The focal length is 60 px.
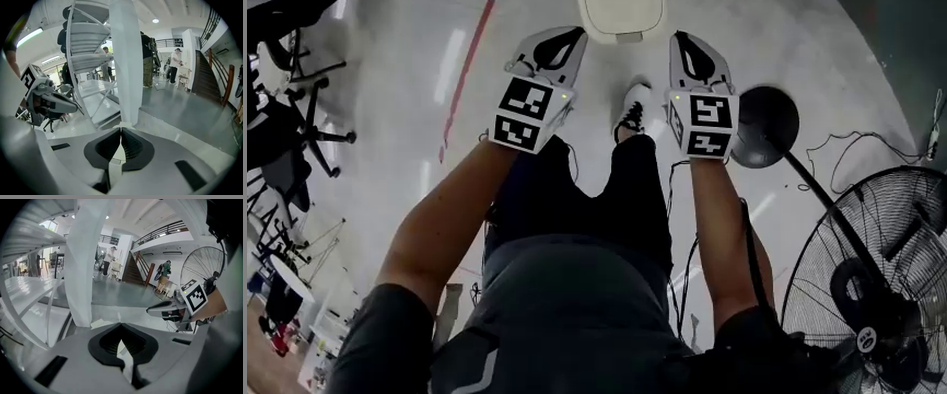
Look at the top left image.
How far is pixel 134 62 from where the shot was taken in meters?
0.489

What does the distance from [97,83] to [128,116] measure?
93.4 centimetres

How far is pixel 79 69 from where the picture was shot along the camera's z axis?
1029 mm

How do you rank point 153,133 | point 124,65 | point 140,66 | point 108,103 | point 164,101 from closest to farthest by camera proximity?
point 124,65, point 140,66, point 153,133, point 164,101, point 108,103

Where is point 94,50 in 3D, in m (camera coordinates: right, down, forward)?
(-0.646, -1.143, 1.063)

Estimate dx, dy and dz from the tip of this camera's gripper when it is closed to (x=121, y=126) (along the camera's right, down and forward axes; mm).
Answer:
(4, 176, 340)

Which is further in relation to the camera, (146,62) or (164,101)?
(146,62)

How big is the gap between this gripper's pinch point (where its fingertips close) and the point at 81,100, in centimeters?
62.2

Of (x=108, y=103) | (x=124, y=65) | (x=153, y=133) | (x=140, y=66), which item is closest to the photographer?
(x=124, y=65)

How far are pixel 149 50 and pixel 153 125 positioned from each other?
1.694 m

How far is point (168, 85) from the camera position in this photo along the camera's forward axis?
1.811m

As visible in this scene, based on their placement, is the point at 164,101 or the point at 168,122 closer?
the point at 168,122

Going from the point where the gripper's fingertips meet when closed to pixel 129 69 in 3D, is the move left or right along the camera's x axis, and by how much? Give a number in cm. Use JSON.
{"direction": "right", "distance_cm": 7.5}

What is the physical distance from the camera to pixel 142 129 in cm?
83.6

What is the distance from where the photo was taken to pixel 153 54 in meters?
1.211

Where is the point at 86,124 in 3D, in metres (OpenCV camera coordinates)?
(-0.699, 0.518, 0.972)

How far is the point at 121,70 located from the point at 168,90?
1596 millimetres

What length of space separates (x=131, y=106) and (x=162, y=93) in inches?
40.19

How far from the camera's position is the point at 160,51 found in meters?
3.830

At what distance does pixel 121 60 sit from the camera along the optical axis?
1.619ft

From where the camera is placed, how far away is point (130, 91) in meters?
0.582

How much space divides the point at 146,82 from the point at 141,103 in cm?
108.5

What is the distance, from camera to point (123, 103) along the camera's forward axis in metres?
0.747

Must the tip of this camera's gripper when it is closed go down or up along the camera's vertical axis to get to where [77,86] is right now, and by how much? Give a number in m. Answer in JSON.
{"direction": "up", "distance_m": 0.166}

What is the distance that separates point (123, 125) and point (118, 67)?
567mm

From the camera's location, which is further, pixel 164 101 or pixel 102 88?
pixel 164 101

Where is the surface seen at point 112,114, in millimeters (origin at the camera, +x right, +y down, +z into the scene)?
(-154, 275, 941)
